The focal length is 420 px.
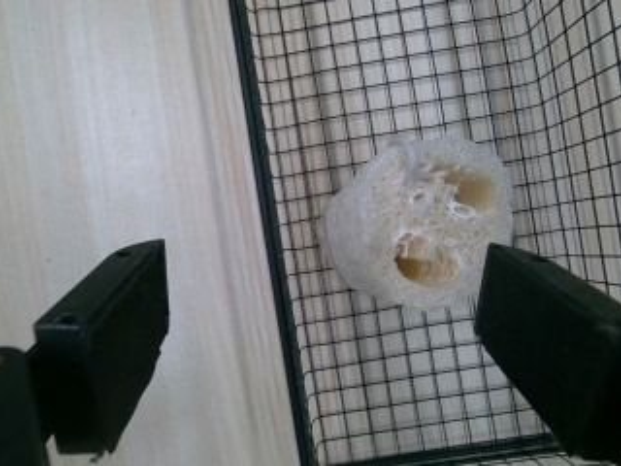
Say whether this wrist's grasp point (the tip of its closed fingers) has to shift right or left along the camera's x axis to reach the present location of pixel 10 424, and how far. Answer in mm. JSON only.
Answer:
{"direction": "left", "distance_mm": 36}

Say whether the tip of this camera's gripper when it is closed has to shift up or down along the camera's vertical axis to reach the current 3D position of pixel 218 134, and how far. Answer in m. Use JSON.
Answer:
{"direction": "up", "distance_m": 0.060}

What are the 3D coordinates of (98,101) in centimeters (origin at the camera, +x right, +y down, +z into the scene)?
(-11.8, -7.3, 22.6)

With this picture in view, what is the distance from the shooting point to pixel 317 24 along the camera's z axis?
0.23 meters

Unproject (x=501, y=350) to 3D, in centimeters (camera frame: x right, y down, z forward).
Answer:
(4.0, 2.5, 9.2)

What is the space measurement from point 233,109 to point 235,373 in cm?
14.4

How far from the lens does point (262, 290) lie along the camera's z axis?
0.23m

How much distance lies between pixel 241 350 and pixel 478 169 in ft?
0.49

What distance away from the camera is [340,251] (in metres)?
0.17

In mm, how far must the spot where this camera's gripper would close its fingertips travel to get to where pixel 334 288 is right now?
120

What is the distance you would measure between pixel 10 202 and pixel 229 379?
0.516ft

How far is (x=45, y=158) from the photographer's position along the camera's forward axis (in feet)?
0.74

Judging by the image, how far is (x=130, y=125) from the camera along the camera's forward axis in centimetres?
22.7

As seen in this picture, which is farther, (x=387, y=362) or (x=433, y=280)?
(x=387, y=362)

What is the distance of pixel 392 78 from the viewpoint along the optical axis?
23.1cm

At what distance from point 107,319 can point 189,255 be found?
0.540 feet

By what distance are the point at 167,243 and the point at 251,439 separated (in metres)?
0.12

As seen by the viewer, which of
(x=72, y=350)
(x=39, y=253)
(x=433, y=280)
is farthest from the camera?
(x=39, y=253)

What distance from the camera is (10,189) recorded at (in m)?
0.22

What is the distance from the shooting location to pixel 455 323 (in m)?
0.23

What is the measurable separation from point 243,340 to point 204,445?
6.2cm

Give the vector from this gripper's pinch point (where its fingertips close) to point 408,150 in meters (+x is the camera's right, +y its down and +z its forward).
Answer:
(0.030, -0.033, 0.025)

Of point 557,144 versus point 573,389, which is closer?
point 573,389

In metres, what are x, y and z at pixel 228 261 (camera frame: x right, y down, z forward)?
(-0.045, 0.015, 0.228)

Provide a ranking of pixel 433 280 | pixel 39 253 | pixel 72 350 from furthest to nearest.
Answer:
1. pixel 39 253
2. pixel 433 280
3. pixel 72 350

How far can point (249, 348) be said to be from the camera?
228 millimetres

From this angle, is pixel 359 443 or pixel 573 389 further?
pixel 359 443
